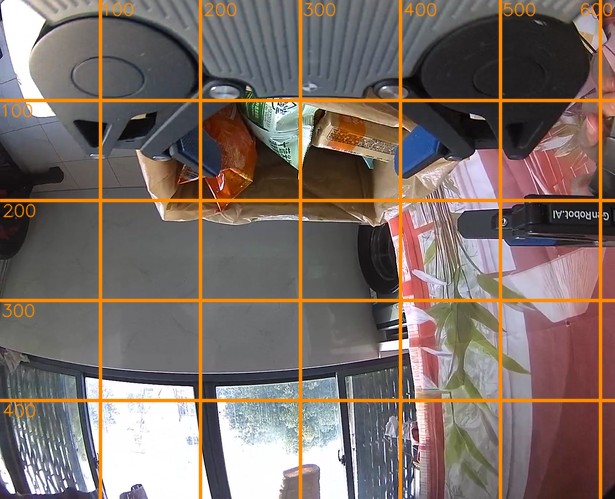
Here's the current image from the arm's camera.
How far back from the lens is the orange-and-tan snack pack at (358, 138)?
28.8 cm.

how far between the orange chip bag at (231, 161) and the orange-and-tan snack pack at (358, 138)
13.5 cm.

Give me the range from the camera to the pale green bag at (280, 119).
24.6 cm.

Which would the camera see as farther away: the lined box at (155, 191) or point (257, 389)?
Point (257, 389).

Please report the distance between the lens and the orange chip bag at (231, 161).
27.3 cm.

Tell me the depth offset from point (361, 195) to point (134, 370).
66.4 cm.

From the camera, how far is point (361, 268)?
156.6 cm.

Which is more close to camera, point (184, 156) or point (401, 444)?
Point (184, 156).

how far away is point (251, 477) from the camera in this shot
113.9 cm.

